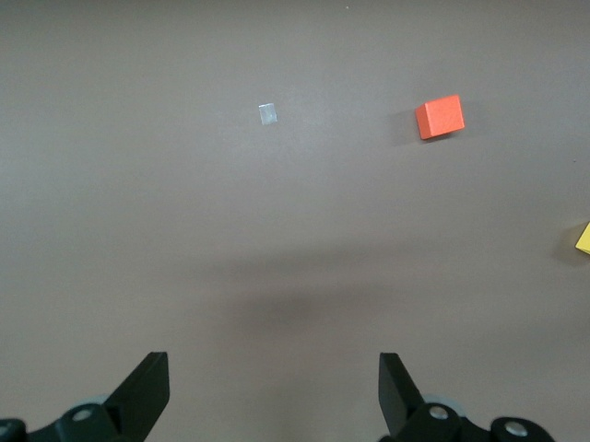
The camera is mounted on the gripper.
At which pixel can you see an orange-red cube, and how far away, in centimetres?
<439, 117>, 51.5 cm

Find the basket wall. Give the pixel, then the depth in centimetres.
No basket wall in view, so I can't say.

